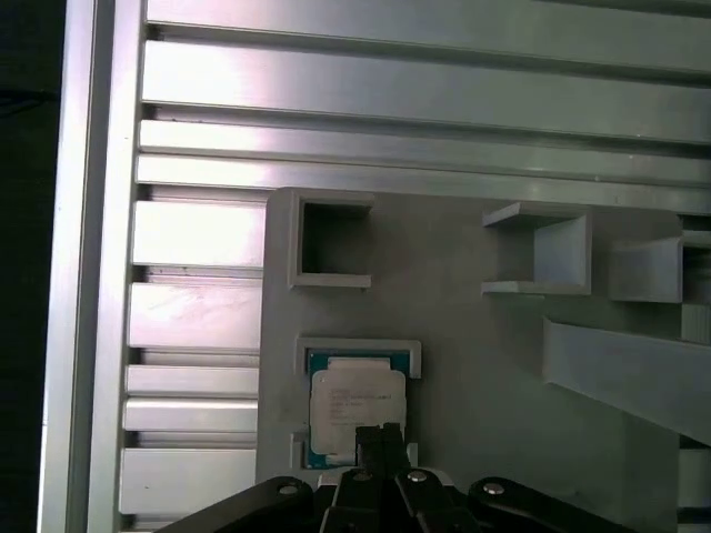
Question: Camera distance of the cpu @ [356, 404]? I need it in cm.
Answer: ~20 cm.

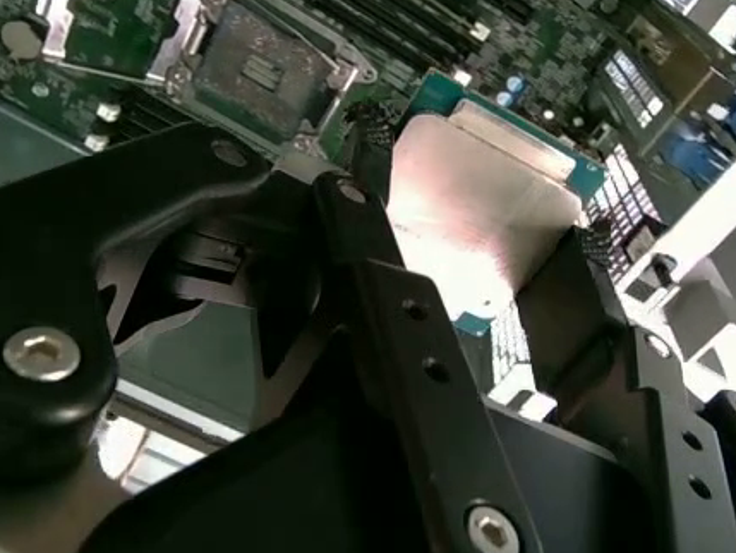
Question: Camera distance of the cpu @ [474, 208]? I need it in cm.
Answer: ~14 cm.

